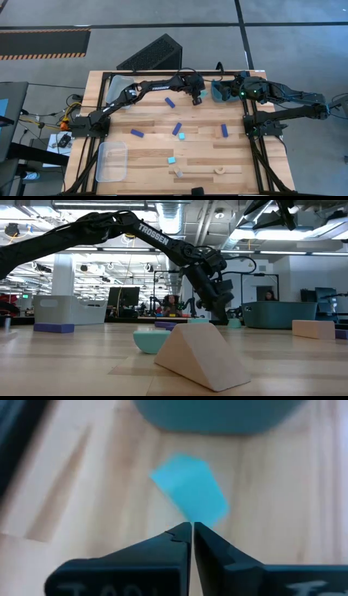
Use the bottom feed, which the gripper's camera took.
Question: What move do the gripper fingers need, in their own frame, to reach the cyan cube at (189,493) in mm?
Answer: left: 0 millimetres / up: 17 millimetres / forward: 22 millimetres

